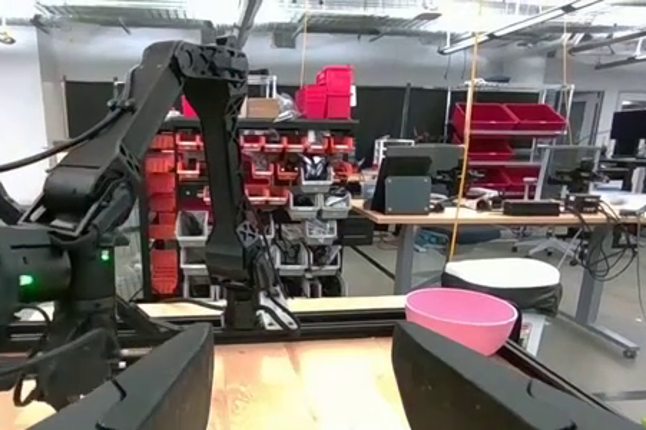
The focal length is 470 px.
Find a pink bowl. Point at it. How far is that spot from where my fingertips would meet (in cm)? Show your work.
Where the fingertips would meet: pixel (302, 339), depth ≈ 10.9 cm
Pink bowl: pixel (463, 306), depth ≈ 70.3 cm
Forward = object depth − fingertip depth = 70.3 − 10.9 = 59.4 cm
Right of the fingertips ≈ 30.3 cm
Down from the fingertips ≈ 5.1 cm
Distance = √(forward² + right² + down²) = √(59.4² + 30.3² + 5.1²) = 66.9 cm
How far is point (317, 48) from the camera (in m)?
5.076
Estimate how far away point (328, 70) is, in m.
2.213
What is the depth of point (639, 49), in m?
4.937
